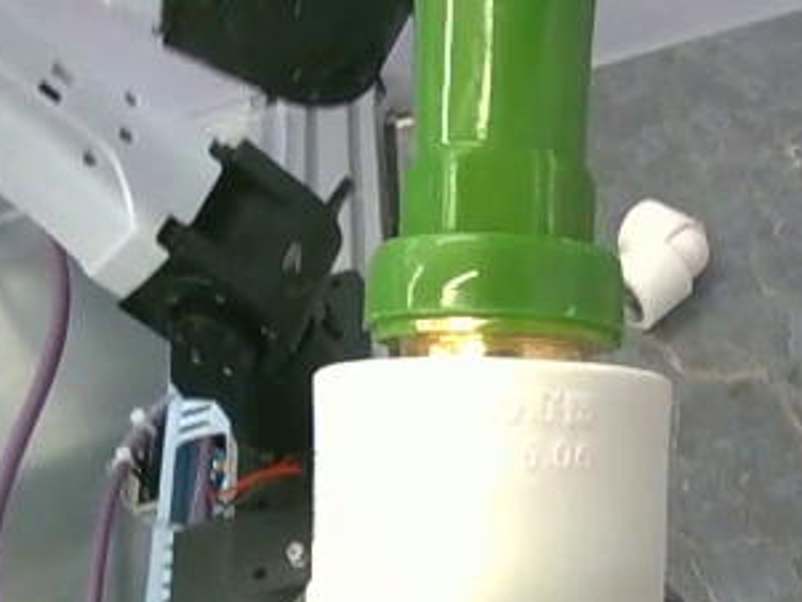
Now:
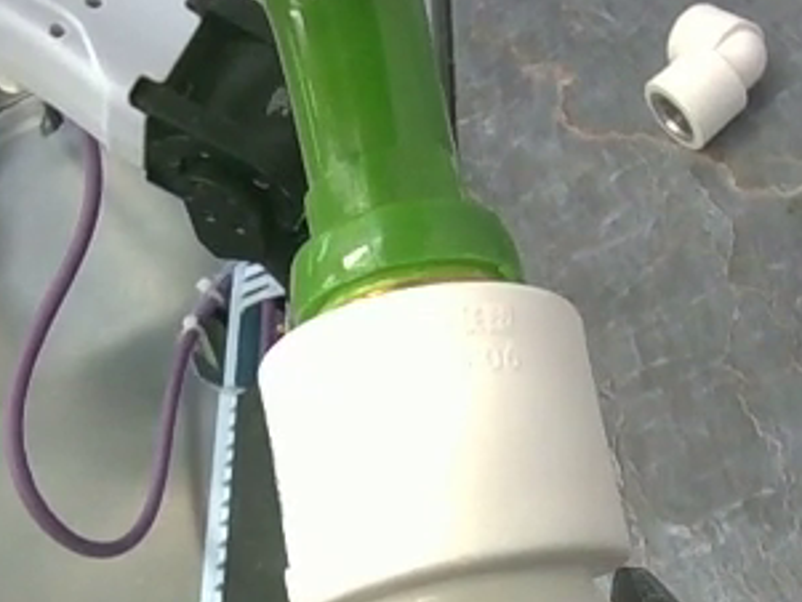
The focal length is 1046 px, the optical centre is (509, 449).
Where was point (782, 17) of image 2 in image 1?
[716, 218]
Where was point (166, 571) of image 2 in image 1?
out of view
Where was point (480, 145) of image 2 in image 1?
hidden
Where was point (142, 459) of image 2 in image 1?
[63, 593]
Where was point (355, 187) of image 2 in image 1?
moved
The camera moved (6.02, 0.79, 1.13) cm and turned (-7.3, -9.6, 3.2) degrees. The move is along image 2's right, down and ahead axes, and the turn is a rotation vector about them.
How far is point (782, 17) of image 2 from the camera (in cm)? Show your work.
In image 1: (716, 218)
Lens distortion: small
Corrected for the turn = (716, 218) rotated by (7.3, 9.6, -3.2) degrees = (900, 40)
Shift in x = 900 - 782 = 118 px
Pixels from centre = 900 - 509 = 391 px
Depth = (focal length · move right - pixels from centre · move ahead) / shift = (1046 · 6.02 - 391 · 1.13) / 118 = (6296.92 - 441.83) / 118 = 5855.09 / 118 = 49.6 cm
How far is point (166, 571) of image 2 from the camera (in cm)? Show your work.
In image 1: out of view, so can't triangulate
Estimated depth ≈ 49.2 cm
